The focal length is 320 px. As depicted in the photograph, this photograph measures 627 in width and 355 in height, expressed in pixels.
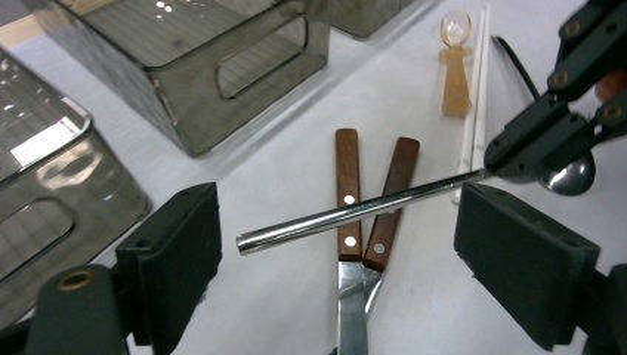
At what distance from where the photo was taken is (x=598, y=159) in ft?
0.74

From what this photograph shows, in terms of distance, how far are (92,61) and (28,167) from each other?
0.16 metres

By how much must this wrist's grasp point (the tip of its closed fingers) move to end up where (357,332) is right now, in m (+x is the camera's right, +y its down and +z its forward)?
(0.012, 0.068, 0.043)

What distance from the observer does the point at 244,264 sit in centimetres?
18.5

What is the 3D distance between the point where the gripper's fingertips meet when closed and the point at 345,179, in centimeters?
9.2

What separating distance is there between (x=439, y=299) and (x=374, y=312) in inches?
1.44

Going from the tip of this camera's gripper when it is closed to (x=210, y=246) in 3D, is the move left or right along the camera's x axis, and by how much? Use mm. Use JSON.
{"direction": "left", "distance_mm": 38}

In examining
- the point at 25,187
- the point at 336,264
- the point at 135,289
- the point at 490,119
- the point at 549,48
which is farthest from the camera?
the point at 549,48

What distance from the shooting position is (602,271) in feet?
0.59

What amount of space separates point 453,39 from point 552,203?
18.4 centimetres

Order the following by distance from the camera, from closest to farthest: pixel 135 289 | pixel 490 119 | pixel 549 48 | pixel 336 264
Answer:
pixel 135 289, pixel 336 264, pixel 490 119, pixel 549 48

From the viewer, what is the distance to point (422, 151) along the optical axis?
231mm

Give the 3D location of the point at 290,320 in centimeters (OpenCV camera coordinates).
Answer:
(-1.2, 7.4, 16.8)

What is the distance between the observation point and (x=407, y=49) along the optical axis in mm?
301

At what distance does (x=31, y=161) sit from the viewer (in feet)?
0.43

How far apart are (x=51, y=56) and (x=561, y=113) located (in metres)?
0.40

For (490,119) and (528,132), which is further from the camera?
(490,119)

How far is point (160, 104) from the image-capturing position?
19.0cm

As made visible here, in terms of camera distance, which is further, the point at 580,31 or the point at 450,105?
the point at 450,105

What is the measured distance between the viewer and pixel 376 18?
0.30 metres

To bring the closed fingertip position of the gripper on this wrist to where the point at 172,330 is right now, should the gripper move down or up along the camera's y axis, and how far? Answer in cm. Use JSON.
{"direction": "down", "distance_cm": 2.5}

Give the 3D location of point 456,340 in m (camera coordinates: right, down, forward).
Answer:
(0.072, 0.082, 0.161)

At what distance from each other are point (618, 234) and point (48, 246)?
1.041 ft

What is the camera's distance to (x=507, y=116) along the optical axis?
25.1cm

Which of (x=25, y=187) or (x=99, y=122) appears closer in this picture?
(x=25, y=187)

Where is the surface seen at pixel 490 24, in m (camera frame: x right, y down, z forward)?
(0.182, -0.158, 0.327)

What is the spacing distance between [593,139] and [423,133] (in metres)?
0.12
